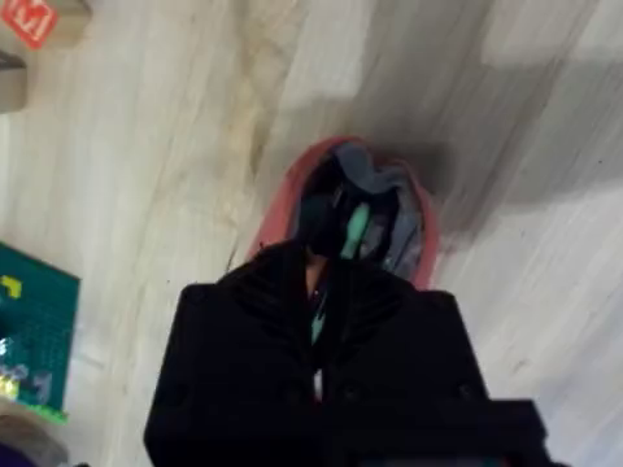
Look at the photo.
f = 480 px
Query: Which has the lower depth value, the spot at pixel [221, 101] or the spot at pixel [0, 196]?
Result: the spot at pixel [221, 101]
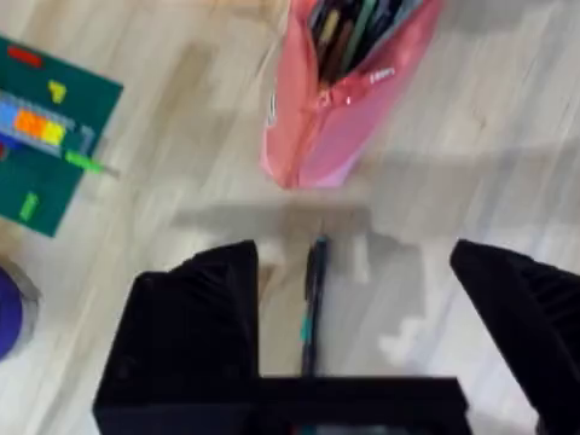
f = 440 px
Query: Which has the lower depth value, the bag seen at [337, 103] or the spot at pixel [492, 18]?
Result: the bag seen at [337, 103]
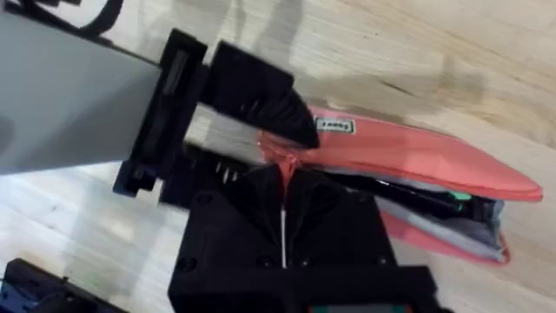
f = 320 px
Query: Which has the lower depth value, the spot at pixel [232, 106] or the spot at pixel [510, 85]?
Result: the spot at pixel [232, 106]
